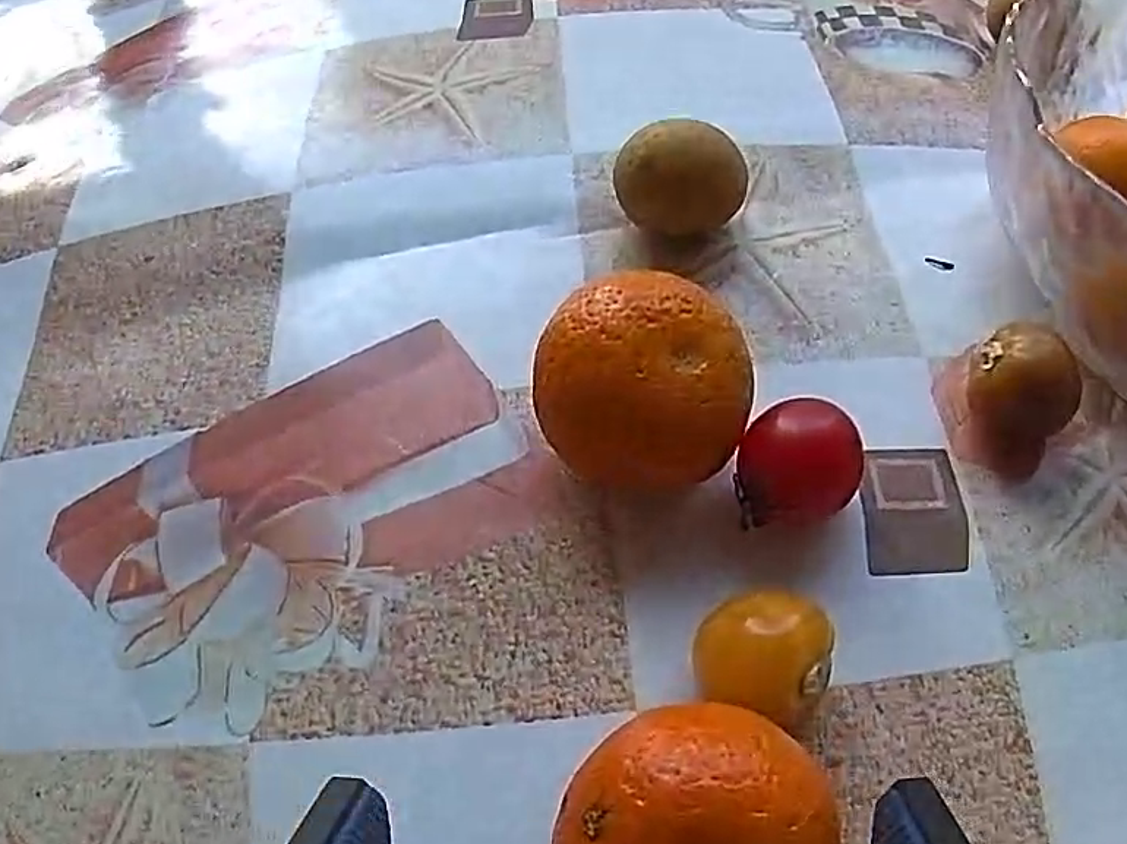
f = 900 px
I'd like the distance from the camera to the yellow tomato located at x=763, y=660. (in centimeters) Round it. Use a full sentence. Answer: Relative to the camera, the yellow tomato located at x=763, y=660 sits at a depth of 13 cm.
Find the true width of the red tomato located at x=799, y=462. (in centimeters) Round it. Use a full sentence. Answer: The red tomato located at x=799, y=462 measures 2 cm across.
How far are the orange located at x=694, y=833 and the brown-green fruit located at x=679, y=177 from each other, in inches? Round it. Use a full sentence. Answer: The distance separating the orange located at x=694, y=833 and the brown-green fruit located at x=679, y=177 is roughly 5 in.
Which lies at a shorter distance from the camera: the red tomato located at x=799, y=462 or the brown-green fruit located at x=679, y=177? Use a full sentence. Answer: Measured from the camera, the closer of the red tomato located at x=799, y=462 and the brown-green fruit located at x=679, y=177 is the red tomato.
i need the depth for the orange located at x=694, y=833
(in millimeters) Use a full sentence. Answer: The range from the camera to the orange located at x=694, y=833 is 105 mm.
